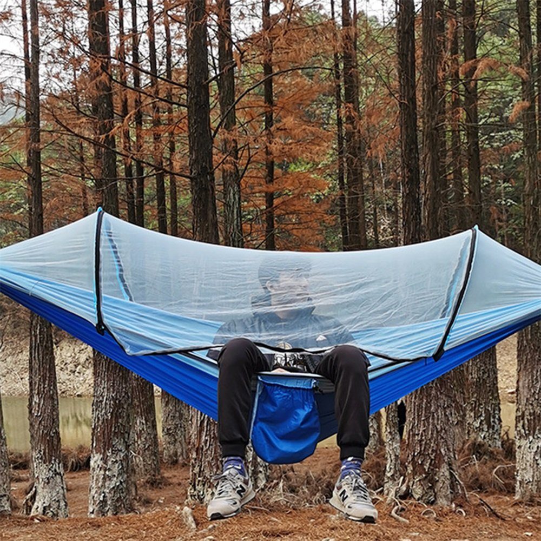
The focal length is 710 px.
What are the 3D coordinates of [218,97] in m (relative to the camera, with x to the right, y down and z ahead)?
(-0.48, -1.60, 6.55)

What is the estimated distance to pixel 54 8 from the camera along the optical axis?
6086 millimetres

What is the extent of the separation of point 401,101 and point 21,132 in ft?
15.5

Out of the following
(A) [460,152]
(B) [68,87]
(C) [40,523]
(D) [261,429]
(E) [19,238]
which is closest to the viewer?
(D) [261,429]

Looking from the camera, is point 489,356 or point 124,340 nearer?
point 124,340

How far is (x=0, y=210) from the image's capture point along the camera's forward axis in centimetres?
1057

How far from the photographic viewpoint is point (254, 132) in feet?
24.9

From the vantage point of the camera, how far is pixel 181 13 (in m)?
5.48

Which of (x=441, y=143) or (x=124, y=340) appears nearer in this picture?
(x=124, y=340)

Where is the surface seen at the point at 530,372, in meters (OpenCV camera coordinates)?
(1.92, 0.75, 5.23)

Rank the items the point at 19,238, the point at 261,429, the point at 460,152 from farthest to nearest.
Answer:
the point at 19,238, the point at 460,152, the point at 261,429

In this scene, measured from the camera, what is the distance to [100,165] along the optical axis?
24.9 ft

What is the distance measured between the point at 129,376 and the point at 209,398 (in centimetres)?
309

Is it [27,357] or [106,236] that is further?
[27,357]

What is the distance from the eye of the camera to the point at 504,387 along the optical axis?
16.5 meters

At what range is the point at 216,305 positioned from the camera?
328 cm

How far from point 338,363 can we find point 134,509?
12.5 feet

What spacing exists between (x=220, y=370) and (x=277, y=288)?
0.72 m

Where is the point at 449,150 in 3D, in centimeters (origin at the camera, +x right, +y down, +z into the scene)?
(170, -115, 675)

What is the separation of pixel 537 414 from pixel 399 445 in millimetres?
1469

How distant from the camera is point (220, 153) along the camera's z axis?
6.78m

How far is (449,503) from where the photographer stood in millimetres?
4422

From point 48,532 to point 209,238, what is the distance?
77.0 inches
